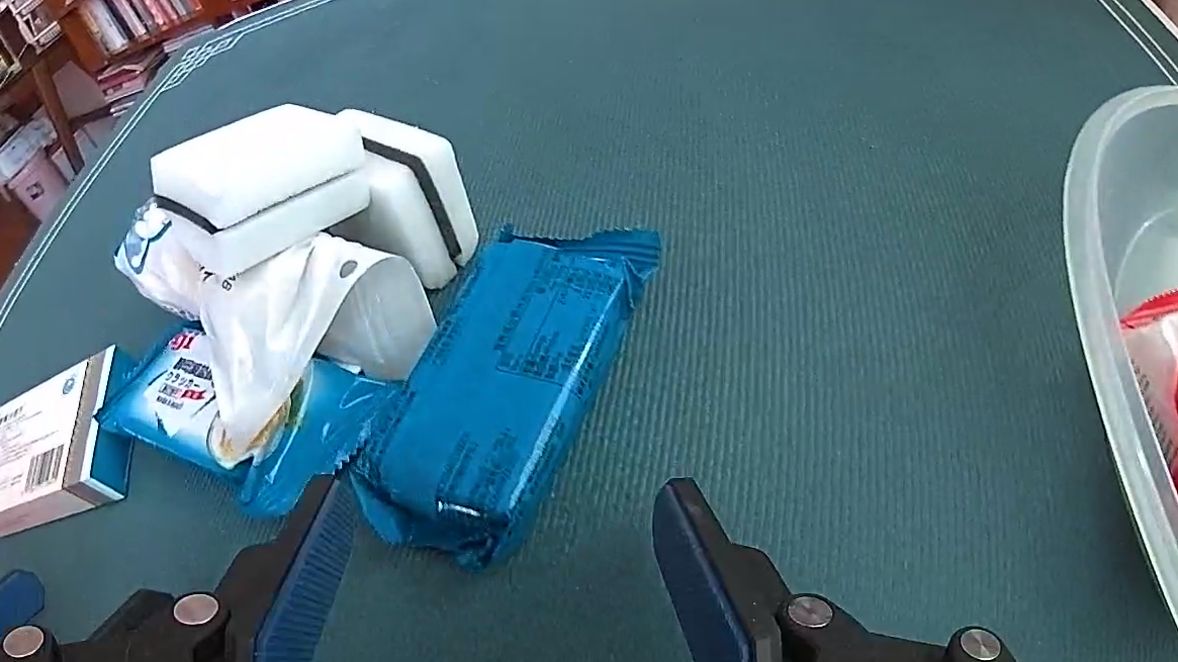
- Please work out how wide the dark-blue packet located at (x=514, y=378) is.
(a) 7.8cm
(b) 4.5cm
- b
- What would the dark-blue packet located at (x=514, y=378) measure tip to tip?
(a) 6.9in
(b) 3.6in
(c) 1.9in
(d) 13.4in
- b
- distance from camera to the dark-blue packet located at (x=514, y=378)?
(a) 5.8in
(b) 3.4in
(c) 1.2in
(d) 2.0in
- a
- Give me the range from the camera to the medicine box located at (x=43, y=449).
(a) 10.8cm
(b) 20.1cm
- b
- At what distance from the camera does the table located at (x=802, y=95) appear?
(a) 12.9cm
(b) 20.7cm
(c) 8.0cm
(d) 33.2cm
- b
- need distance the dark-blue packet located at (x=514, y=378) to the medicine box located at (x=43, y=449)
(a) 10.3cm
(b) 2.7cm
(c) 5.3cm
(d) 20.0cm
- d
